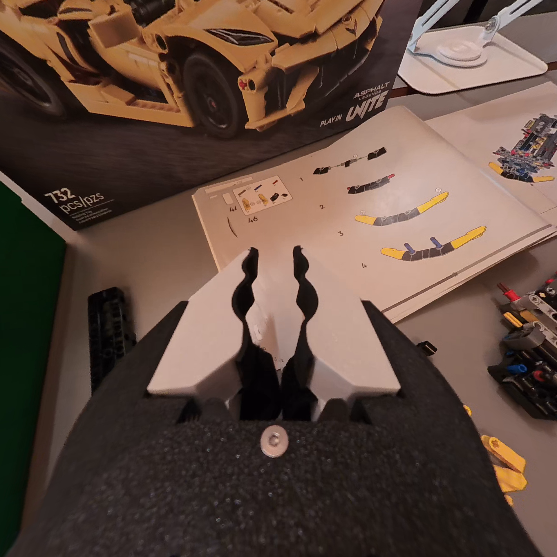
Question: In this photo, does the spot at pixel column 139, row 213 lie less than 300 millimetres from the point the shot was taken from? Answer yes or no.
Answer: yes

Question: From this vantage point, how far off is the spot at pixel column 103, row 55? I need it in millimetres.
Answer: Maybe 148 millimetres.

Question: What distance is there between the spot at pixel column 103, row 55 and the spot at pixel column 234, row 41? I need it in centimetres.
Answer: ~8.9 centimetres

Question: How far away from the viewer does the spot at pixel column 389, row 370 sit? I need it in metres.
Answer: Its depth is about 0.069 metres.

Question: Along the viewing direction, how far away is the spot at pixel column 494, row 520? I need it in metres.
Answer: It's about 0.043 metres away.

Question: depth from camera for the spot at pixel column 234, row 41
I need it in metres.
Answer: The spot at pixel column 234, row 41 sits about 0.173 metres away.

